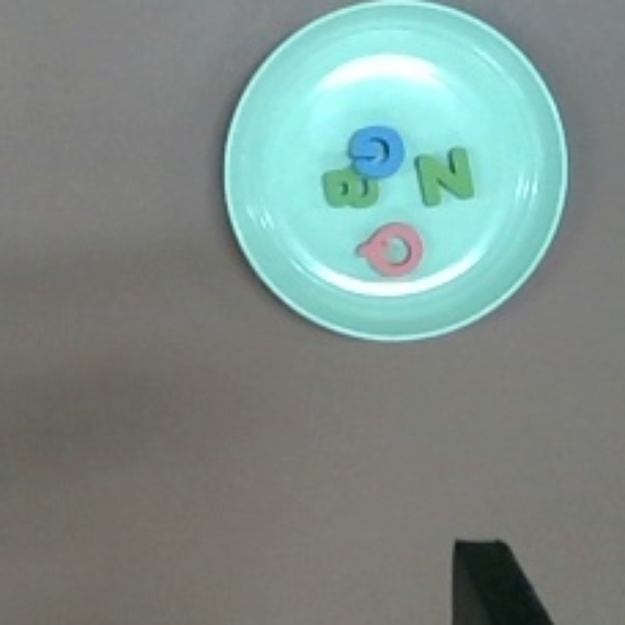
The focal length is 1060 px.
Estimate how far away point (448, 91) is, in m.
0.63
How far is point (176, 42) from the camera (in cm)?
63.6
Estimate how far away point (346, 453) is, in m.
0.65
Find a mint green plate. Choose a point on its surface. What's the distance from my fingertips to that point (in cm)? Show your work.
Where the fingertips would meet: pixel (142, 563), depth ≈ 16.4 cm
Mint green plate: pixel (398, 138), depth ≈ 63.1 cm
Forward = object depth - fingertip depth = 63.1 - 16.4 = 46.7 cm
Right of the fingertips ≈ 12.2 cm
Down from the fingertips ≈ -8.3 cm
Total distance = √(forward² + right² + down²) = √(46.7² + 12.2² + (-8.3)²) = 49.0 cm
